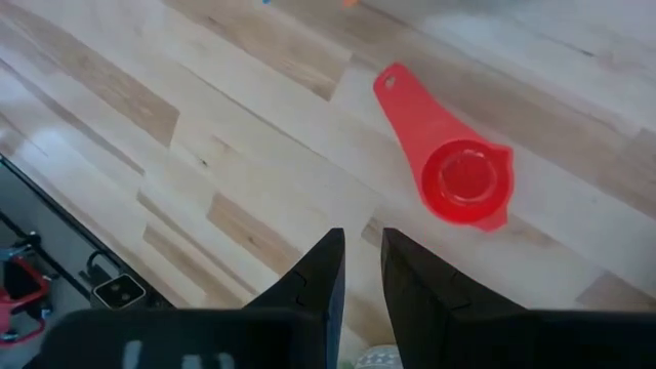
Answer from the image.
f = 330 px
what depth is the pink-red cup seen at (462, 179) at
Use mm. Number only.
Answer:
246
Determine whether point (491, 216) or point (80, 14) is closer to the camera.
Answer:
point (491, 216)
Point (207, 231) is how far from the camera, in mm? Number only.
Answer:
366
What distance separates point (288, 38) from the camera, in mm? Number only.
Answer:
282
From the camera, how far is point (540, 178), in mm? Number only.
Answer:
232
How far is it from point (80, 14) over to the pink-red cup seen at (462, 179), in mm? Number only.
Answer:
444
